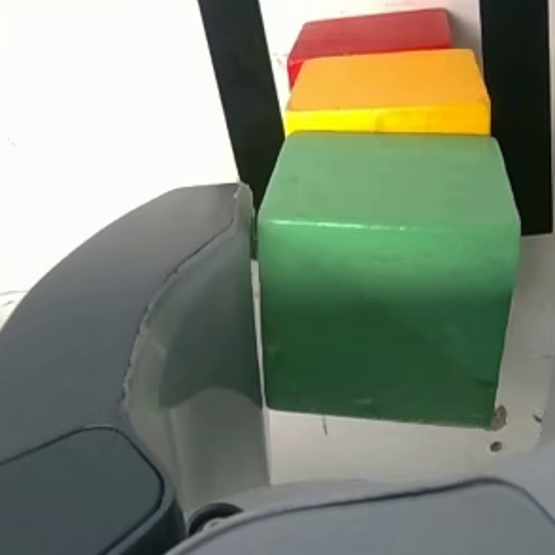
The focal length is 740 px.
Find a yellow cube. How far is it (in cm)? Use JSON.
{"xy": [406, 89], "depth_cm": 15.0}
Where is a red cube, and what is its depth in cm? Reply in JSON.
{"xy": [414, 31], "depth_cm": 19.0}
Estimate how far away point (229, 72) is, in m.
0.227
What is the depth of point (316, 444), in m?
0.299
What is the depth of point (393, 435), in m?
0.290
